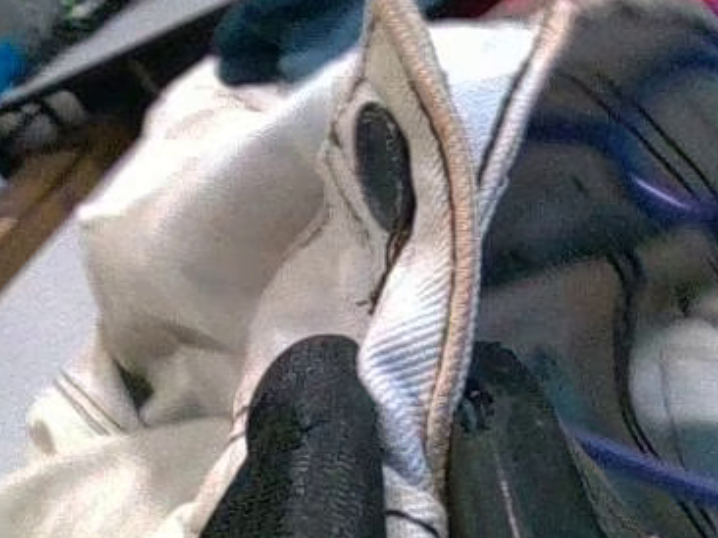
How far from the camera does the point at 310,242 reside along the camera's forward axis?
13.3 centimetres

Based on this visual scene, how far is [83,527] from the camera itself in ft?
0.89

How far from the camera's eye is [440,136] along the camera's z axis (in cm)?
8.0

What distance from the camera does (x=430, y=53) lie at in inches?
3.30

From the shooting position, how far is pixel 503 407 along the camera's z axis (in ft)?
0.24

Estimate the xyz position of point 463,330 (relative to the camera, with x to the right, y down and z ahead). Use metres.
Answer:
(0.010, 0.006, 0.076)

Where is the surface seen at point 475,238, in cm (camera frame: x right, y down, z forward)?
(1.1, -0.3, 7.8)

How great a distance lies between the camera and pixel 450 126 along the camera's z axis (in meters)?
0.08

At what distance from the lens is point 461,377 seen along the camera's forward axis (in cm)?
7.5

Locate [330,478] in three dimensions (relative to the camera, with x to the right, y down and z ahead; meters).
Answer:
(-0.002, 0.017, 0.065)

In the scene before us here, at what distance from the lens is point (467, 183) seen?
7.8cm

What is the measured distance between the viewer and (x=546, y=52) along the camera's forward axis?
92 mm
